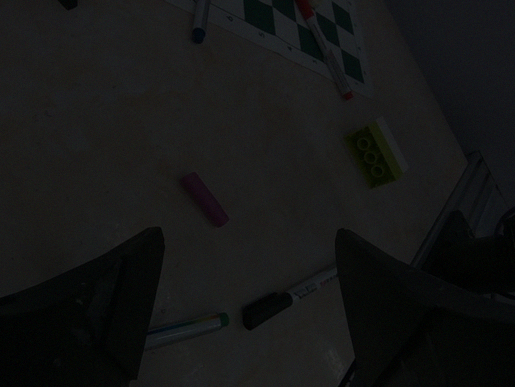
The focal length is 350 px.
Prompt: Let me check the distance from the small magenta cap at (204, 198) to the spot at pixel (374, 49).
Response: 0.387 m

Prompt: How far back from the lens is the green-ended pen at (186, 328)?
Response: 0.196 m

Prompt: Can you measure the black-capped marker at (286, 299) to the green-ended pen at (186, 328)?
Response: 0.079 m

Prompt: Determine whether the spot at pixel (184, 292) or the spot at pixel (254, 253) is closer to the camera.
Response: The spot at pixel (184, 292)

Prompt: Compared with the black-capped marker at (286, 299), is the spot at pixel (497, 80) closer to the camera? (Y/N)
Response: N

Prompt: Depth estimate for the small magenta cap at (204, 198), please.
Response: 0.231 m

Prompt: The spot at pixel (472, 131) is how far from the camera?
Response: 0.631 m

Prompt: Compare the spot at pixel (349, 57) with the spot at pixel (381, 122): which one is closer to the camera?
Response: The spot at pixel (381, 122)

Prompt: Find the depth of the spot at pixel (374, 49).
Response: 0.491 m

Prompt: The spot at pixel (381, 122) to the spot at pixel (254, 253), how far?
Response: 0.213 m

